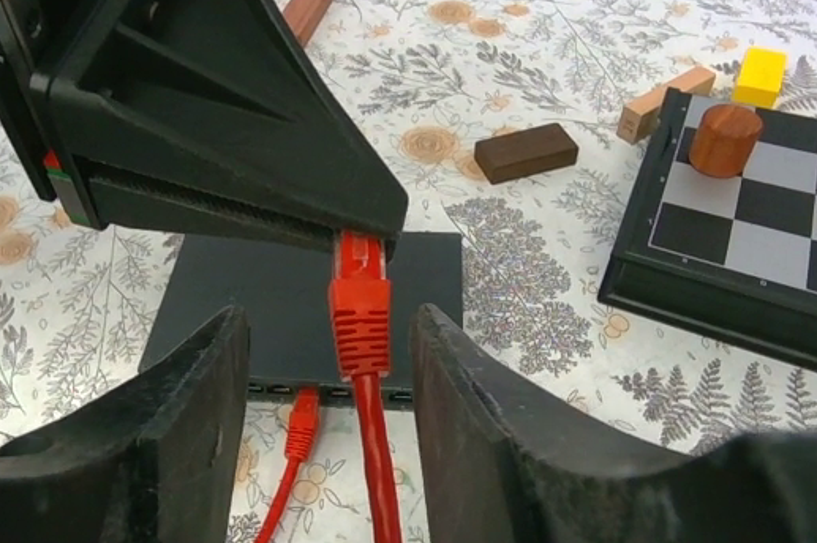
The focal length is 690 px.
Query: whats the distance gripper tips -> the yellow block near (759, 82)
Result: 43.2 cm.
